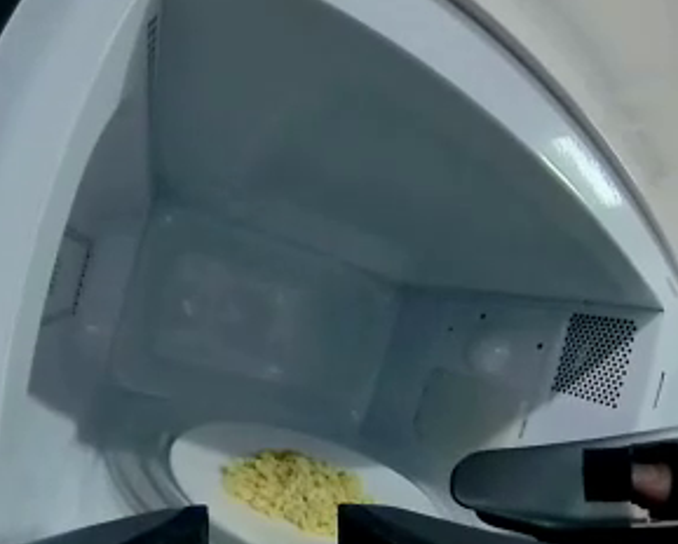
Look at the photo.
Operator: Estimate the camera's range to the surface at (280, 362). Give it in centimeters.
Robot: 35.0 centimeters.
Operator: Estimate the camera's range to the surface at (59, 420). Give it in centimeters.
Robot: 13.0 centimeters.
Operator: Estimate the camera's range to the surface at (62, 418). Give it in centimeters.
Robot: 13.2 centimeters.
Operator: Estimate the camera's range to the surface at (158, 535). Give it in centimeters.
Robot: 5.8 centimeters.
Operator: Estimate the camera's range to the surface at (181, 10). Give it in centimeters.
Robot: 7.7 centimeters.
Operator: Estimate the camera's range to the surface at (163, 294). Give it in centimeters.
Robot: 29.7 centimeters.
